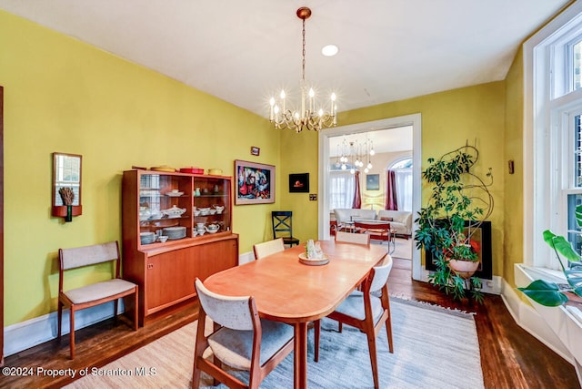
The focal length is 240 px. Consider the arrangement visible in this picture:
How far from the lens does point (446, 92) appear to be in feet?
11.0

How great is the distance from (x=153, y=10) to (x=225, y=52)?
710mm

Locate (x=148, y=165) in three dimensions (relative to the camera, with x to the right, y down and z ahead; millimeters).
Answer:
(-1662, -340, 2832)

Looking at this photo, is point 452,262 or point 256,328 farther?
point 452,262

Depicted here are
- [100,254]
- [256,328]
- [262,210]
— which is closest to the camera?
[256,328]

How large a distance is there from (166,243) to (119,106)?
1.55m

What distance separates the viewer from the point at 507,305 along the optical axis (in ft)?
8.79

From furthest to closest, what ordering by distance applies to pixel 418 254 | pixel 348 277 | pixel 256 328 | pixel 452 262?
pixel 418 254 → pixel 452 262 → pixel 348 277 → pixel 256 328

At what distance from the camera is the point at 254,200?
4.23m

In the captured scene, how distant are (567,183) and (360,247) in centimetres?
177

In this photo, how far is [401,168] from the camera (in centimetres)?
789

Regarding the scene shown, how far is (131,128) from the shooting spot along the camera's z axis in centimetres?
268

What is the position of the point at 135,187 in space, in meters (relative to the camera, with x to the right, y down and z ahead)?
(-1.55, -0.07, 2.42)

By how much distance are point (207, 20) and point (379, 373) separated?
3045mm

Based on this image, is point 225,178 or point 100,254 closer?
point 100,254

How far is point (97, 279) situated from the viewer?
8.02 ft

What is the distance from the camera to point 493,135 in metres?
3.07

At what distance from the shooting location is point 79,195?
7.55 feet

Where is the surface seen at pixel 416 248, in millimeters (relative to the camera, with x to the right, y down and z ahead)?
(1686, 718, 3246)

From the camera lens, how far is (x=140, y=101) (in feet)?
9.04

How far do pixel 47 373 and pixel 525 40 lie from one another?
15.6ft

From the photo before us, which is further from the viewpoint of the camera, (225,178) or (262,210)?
(262,210)

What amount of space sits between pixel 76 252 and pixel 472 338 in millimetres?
3640
